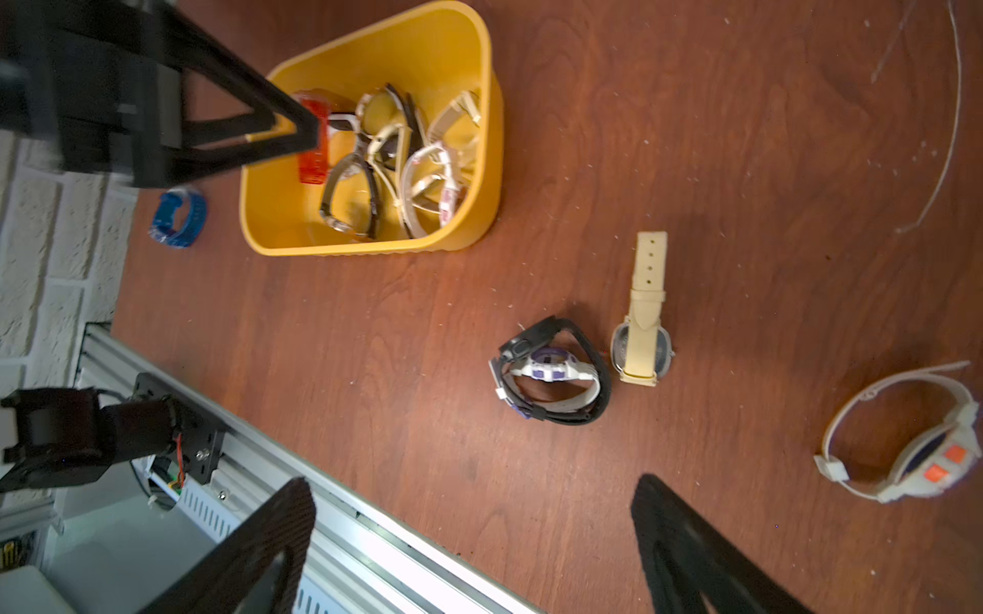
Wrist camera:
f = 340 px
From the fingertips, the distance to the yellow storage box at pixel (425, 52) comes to 303 millimeters.
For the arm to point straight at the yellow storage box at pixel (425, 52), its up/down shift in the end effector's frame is 132 millimeters up.
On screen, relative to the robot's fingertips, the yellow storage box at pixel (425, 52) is higher.
